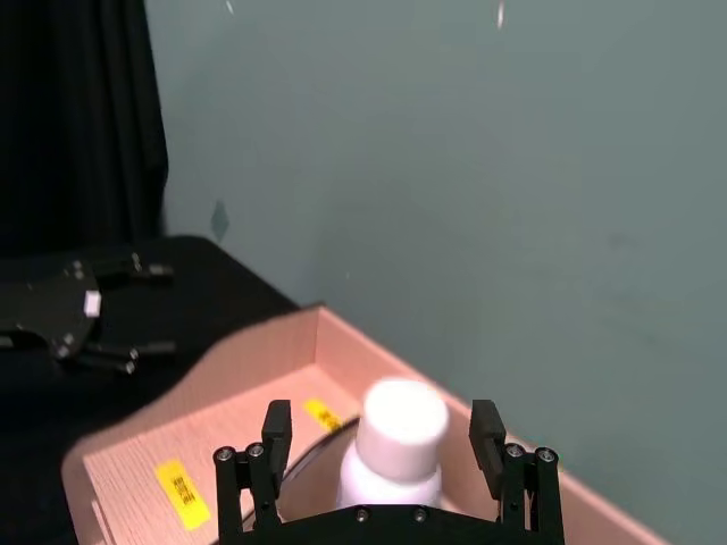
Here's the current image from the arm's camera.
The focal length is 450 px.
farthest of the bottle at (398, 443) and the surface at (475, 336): surface at (475, 336)
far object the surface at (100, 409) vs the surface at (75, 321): surface at (100, 409)
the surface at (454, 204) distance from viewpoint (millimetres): 409
